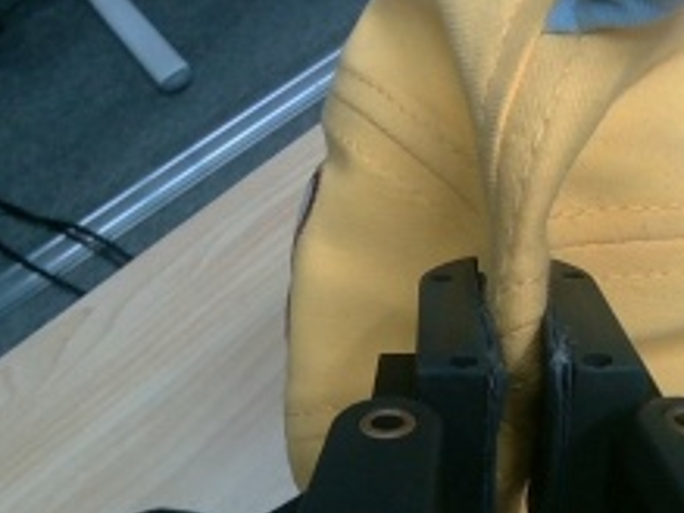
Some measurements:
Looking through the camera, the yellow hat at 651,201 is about 0.117 metres away.
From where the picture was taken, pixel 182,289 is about 0.428 metres away.
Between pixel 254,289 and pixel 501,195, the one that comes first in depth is pixel 501,195.
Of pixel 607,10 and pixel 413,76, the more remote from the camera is pixel 413,76.
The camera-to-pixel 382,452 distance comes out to 0.068 metres.
